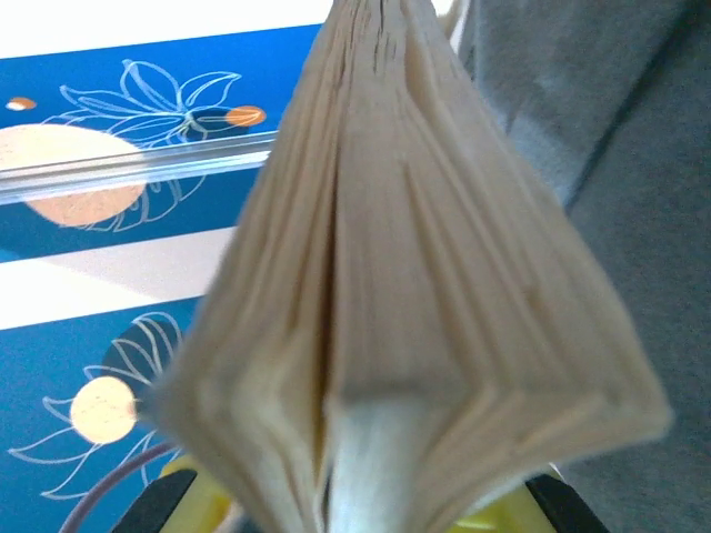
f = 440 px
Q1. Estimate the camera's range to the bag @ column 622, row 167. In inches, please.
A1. Roughly 8.0 in from the viewpoint.

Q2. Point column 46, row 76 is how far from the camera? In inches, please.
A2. About 20.1 in.

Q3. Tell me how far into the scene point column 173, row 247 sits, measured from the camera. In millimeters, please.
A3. Its depth is about 725 mm.

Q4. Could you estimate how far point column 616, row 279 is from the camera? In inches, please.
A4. Close to 8.8 in.

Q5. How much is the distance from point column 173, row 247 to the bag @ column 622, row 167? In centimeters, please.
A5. I get 67.4 cm.

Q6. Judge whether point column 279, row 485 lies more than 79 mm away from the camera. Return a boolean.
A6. False

